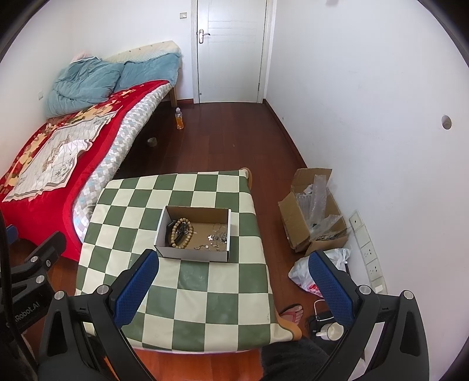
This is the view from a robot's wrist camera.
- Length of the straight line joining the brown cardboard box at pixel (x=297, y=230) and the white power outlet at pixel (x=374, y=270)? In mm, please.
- In the real scene, the brown cardboard box at pixel (x=297, y=230) and the white power outlet at pixel (x=374, y=270) are separated by 445 millimeters, point to point.
